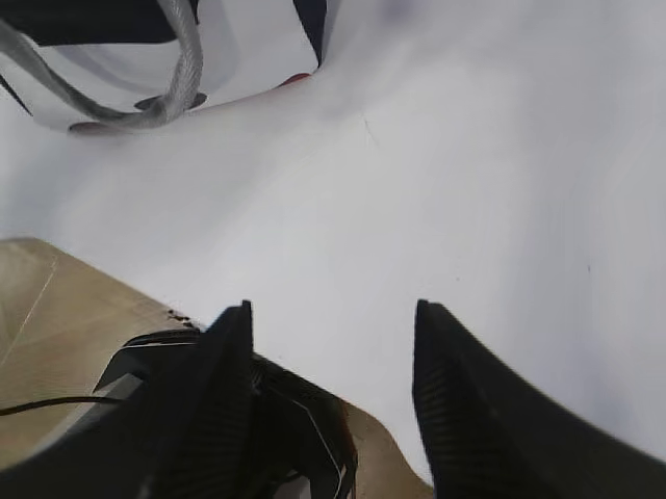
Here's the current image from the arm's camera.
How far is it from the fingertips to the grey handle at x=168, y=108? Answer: 25.3 centimetres
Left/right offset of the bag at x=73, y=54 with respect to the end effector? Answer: 14.7 centimetres to the left
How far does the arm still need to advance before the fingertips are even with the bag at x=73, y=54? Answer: 22.3 centimetres
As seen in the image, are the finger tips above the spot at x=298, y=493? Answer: yes
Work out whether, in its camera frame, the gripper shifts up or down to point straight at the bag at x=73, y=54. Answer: up
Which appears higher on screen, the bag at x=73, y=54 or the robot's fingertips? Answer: the bag at x=73, y=54
